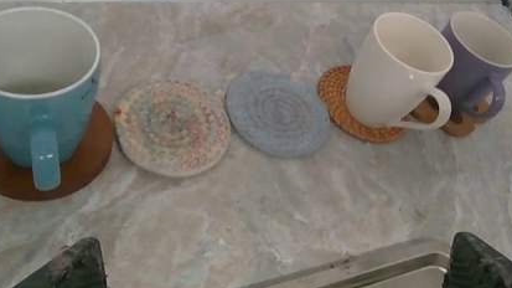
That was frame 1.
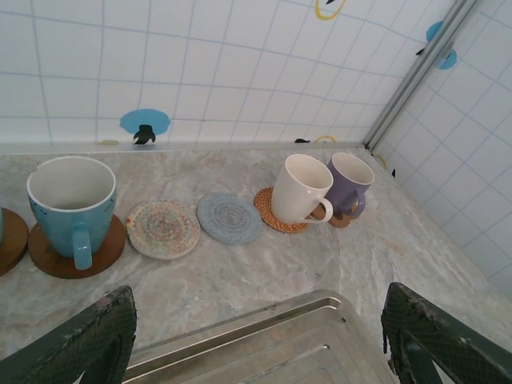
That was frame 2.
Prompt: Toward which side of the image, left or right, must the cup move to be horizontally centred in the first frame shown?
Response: Left.

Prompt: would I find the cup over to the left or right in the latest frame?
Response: Left.

